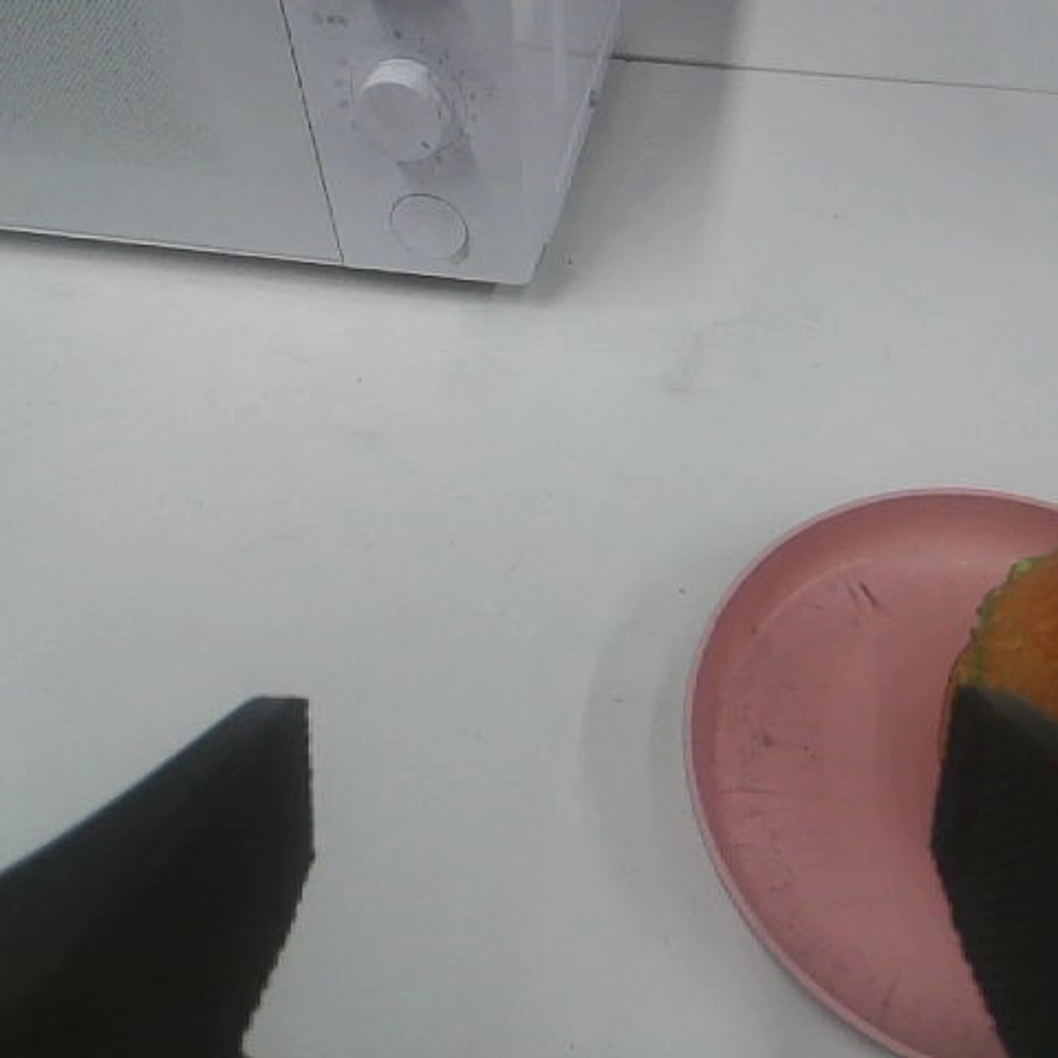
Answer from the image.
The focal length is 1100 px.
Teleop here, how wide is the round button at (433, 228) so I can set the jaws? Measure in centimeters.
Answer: about 3.5 centimeters
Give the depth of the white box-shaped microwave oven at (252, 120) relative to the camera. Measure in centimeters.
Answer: about 47.5 centimeters
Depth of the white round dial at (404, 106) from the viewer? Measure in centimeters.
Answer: about 43.9 centimeters
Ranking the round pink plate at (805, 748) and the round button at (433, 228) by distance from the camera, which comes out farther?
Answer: the round button
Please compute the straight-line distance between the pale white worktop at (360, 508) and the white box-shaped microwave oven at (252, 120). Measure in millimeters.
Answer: about 175 millimeters
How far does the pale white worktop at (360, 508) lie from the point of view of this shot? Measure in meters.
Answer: about 0.454 meters
